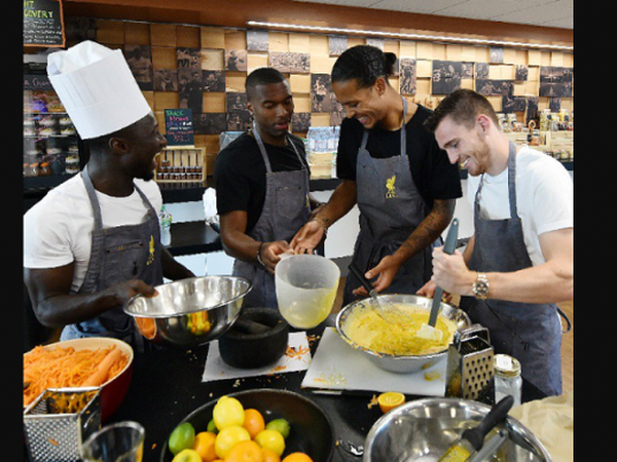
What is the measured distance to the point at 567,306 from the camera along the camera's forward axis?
16.0 feet

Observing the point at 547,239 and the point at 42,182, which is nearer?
the point at 547,239

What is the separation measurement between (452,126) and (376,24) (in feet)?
14.1

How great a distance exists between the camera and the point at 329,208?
2.65 m

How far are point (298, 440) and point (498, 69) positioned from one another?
7513mm

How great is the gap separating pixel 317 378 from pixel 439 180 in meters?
1.31

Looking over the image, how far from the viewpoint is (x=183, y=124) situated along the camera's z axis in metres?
5.27

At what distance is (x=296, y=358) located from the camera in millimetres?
1626

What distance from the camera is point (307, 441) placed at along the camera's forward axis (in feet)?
3.84

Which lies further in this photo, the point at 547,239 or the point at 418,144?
the point at 418,144

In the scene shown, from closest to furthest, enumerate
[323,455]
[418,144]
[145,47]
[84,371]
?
1. [323,455]
2. [84,371]
3. [418,144]
4. [145,47]

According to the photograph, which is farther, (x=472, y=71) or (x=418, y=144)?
(x=472, y=71)

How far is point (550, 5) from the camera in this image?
5.73 metres

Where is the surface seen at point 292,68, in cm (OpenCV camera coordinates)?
(-19, -199, 607)

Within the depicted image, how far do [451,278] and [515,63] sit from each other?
23.1ft

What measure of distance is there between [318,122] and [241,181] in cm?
419

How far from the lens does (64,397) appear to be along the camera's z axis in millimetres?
1053

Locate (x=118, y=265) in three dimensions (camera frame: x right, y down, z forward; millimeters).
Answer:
(-731, 133, 1922)

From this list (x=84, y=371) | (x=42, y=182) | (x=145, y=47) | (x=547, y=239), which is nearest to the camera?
(x=84, y=371)

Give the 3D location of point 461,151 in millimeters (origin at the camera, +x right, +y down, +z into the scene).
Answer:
(600, -313, 1945)

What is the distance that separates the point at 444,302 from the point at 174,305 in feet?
3.21

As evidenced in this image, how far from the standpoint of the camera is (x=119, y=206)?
1933 mm

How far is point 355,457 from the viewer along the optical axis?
1.13m
